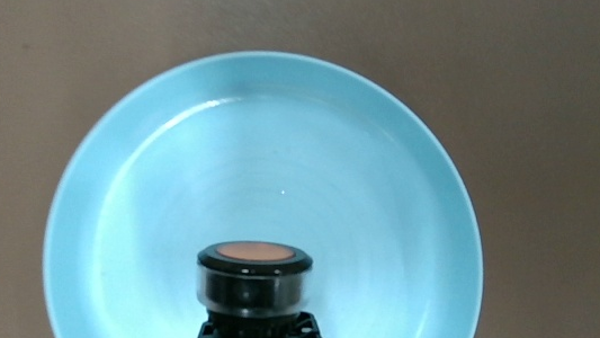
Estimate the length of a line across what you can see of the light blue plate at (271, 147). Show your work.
True span ≈ 18.2 cm
Edges: (48, 228), (479, 238)
Span in pixels = sqrt((479 - 48)^2 + (238 - 228)^2) = 431 px
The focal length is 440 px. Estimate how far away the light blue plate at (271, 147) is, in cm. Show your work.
Depth = focal length * true span / span in pixels = 440 * 18.2 / 431 = 18.6 cm
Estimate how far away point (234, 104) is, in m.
0.19
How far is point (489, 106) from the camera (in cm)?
19.4
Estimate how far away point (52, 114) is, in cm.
20.5
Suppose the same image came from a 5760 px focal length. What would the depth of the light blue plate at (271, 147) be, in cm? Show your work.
Depth = focal length * true span / span in pixels = 5760 * 18.2 / 431 = 243.2 cm
